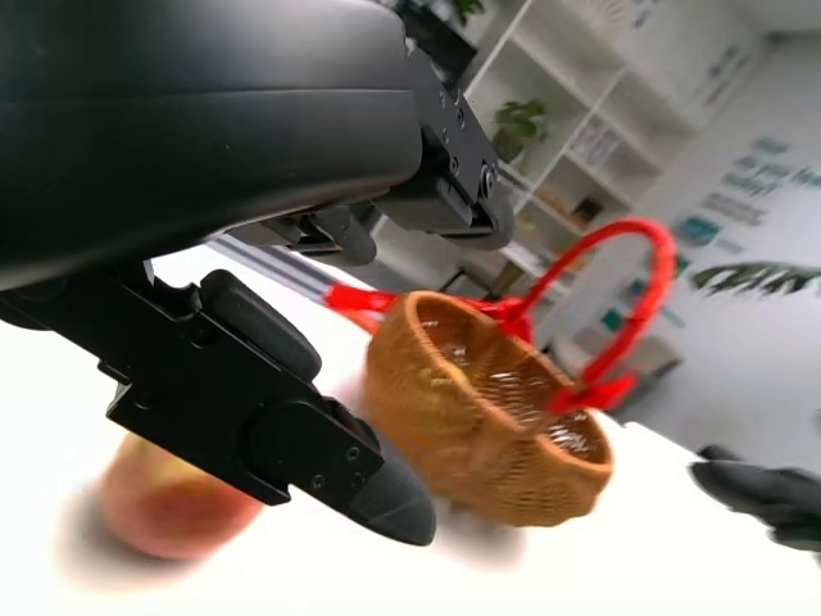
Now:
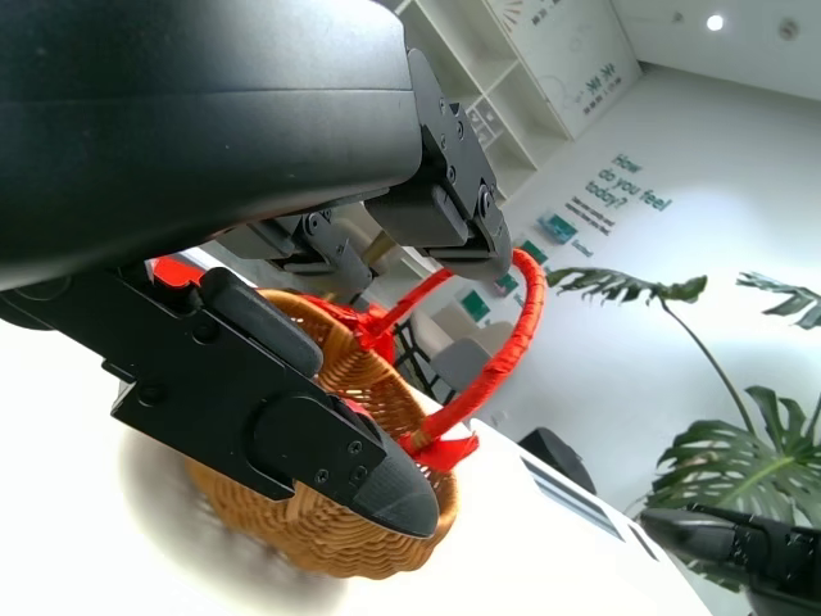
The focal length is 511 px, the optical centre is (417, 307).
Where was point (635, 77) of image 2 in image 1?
[765, 52]
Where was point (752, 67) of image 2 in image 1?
out of view
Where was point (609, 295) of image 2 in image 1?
[771, 290]
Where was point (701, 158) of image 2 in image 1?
out of view
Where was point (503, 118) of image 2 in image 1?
[618, 128]
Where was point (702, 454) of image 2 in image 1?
out of view
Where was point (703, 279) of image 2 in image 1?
out of view
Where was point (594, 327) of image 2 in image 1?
[759, 329]
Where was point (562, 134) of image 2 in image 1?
[685, 129]
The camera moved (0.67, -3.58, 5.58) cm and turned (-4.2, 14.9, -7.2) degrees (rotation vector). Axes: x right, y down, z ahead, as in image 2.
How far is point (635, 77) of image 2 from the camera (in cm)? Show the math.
Match in image 1: (765, 52)
Lens distortion: small
With the camera's turn undone = (765, 52) rotated by (4.2, -14.9, 7.2) degrees = (632, 76)
Parallax in x = 632 - 635 = -3 px, too small to triangulate
Estimated depth ≈ 384.7 cm
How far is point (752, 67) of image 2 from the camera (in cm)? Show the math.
Match in image 1: out of view, so can't triangulate
Estimated depth ≈ 293.7 cm
